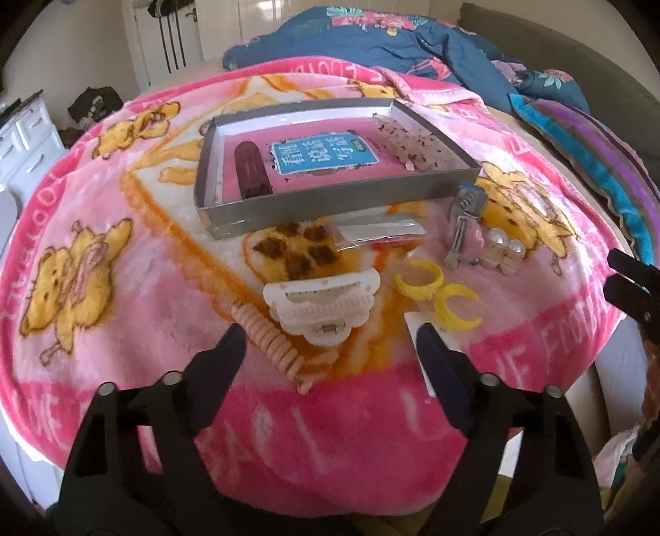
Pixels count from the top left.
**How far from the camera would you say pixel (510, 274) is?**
7.9 in

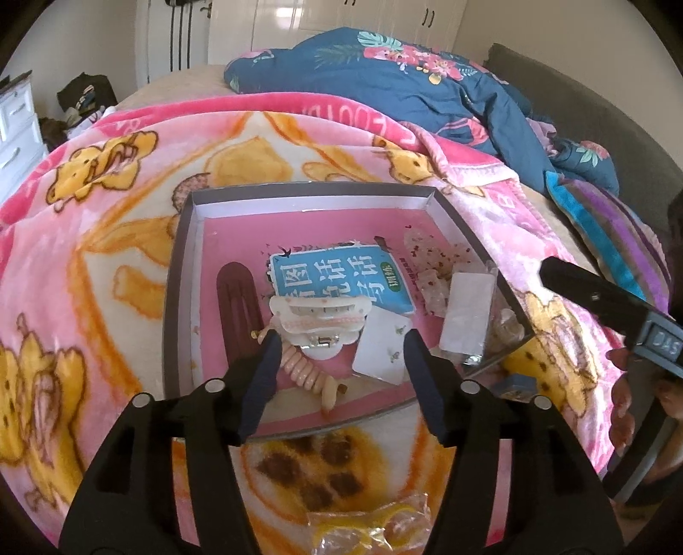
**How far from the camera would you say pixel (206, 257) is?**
8.9 in

